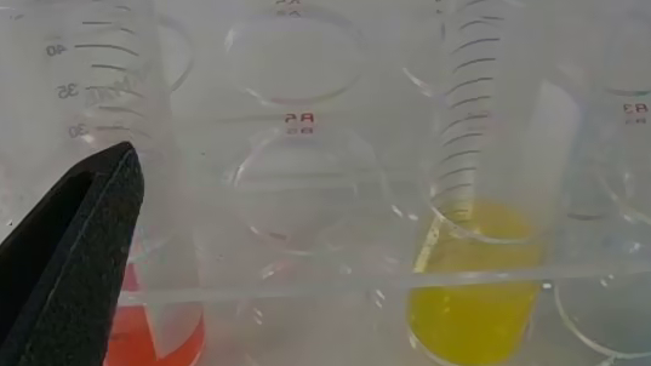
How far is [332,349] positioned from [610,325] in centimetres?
8.0

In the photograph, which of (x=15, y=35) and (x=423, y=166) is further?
(x=15, y=35)

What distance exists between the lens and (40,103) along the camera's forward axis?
261mm

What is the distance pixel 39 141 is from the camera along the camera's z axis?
0.827 feet

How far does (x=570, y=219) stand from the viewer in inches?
9.42

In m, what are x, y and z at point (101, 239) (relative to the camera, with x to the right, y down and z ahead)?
(-0.029, 0.007, 0.104)

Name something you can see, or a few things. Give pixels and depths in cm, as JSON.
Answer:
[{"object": "red tube", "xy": [165, 352], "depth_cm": 17.4}]

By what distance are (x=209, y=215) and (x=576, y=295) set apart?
0.364ft

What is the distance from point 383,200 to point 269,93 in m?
0.057

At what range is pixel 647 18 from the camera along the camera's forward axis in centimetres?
30.1

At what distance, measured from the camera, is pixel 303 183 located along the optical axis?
0.802 feet

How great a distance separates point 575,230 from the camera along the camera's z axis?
0.237 metres

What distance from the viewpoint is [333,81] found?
27.2cm

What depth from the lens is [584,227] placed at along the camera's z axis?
0.778ft

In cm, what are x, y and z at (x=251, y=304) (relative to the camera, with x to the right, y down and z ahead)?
(-1.9, 3.3, 21.5)
